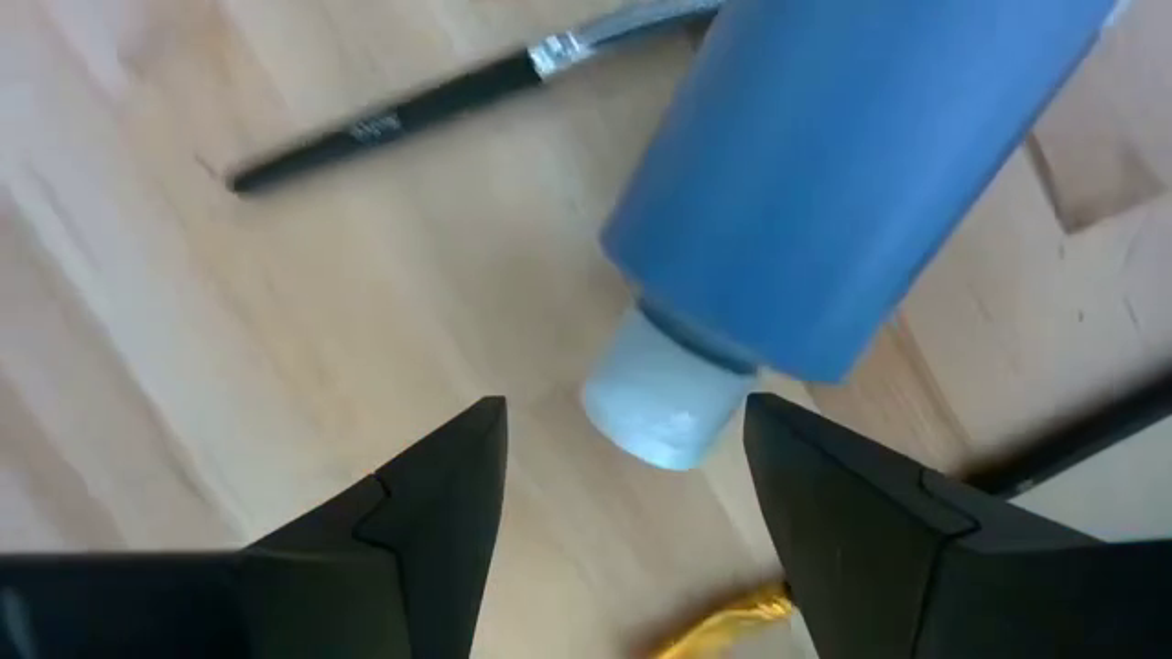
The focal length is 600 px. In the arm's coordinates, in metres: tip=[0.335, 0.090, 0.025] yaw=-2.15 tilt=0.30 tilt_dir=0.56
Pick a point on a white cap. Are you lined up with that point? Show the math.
White cap: at (661, 396)
Spot straight below the gripper: (639, 426)
Offset right in the picture ≈ 0.004 m
Offset up in the picture ≈ 0.006 m
Picture right, in the arm's axes = (cos(yaw), sin(yaw)) = (cos(-2.15), sin(-2.15)) = (-0.547, -0.837)
Picture up, in the arm's axes = (-sin(yaw), cos(yaw)) = (0.837, -0.547)
Move = offset right × picture right + offset up × picture up = 0.004 × (-0.547, -0.837) + 0.006 × (0.837, -0.547) = (0.003, -0.007) m
New position = tip + move = (0.335, 0.090) + (0.003, -0.007) = (0.338, 0.083) m
Distance to move = √(0.003² + (-0.007)²) = 0.008 m
Lined up (within 0.02 m)? 0.008 < 0.02, so yes
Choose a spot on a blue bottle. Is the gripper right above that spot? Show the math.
Blue bottle: at (856, 108)
Spot straight below the gripper: (639, 426)
Offset right in the picture ≈ 0.031 m
Offset up in the picture ≈ 0.054 m
Picture right, in the arm's axes = (cos(yaw), sin(yaw)) = (cos(-2.15), sin(-2.15)) = (-0.547, -0.837)
Picture up, in the arm's axes = (-sin(yaw), cos(yaw)) = (0.837, -0.547)
Move = offset right × picture right + offset up × picture up = 0.031 × (-0.547, -0.837) + 0.054 × (0.837, -0.547) = (0.028, -0.055) m
New position = tip + move = (0.335, 0.090) + (0.028, -0.055) = (0.363, 0.035) m
Distance to move = √(0.028² + (-0.055)²) = 0.062 m
Lined up (within 0.02 m)? 0.062 ≥ 0.02, so no
